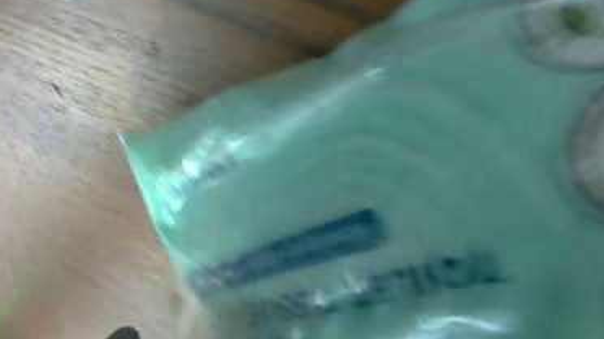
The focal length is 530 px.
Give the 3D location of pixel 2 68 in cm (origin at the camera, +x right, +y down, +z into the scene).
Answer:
(-8.8, -2.9, 14.8)

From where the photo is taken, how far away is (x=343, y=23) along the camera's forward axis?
0.325ft

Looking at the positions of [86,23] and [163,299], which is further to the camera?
[163,299]

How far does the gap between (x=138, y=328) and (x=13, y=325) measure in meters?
0.091

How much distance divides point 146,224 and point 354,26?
91 mm

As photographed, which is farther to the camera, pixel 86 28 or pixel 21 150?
pixel 21 150

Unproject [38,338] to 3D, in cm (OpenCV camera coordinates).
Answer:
(-12.0, 7.7, 23.2)

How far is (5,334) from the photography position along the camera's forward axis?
24.8cm

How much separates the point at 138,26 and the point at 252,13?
0.031 meters

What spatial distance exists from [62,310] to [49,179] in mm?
70

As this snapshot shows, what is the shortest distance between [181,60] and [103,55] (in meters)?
0.024

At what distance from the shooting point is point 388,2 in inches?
3.69

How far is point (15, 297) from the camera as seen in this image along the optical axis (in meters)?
0.221

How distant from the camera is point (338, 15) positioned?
0.099 metres

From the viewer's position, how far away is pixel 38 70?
0.142 meters

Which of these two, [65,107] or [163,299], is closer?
[65,107]

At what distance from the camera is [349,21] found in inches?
3.87

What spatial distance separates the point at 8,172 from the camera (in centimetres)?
17.4

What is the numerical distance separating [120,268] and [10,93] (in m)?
0.066

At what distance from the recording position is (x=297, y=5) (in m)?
0.101

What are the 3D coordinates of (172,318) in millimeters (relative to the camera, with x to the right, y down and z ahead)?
(-44, 50, 175)
